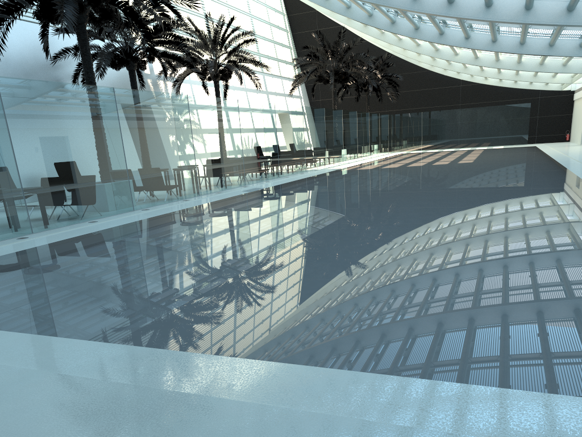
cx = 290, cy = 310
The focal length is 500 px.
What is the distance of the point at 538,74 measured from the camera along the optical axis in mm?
27822

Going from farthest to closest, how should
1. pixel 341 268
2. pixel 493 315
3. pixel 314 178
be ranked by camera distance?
pixel 314 178 > pixel 341 268 > pixel 493 315

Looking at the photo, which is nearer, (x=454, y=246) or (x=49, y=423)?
(x=49, y=423)

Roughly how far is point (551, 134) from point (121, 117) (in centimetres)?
3266

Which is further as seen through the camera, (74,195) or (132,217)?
(132,217)

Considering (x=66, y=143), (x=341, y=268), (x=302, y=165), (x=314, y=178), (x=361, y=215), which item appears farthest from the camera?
(x=302, y=165)

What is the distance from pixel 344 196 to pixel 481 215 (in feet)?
14.7

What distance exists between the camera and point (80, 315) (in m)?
4.40

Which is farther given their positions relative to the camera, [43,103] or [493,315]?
[43,103]

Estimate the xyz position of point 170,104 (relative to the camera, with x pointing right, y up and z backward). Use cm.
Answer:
(-305, 521, -1253)

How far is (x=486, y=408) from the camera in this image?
8.12 feet

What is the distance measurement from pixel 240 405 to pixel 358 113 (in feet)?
93.9

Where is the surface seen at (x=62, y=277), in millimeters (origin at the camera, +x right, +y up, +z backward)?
(-2689, 386, -5824)

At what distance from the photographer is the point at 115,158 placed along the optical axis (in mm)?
10884

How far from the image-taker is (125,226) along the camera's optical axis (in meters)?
9.51

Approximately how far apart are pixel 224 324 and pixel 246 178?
1337 centimetres

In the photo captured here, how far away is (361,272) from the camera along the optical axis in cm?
514

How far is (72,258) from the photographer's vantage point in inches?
273

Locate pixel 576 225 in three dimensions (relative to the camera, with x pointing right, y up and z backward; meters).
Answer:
(3.87, 1.16, -6.73)

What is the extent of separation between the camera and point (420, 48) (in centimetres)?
2427

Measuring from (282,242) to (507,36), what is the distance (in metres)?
16.0

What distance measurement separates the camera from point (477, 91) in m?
35.0

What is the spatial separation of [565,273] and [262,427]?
3.64 meters
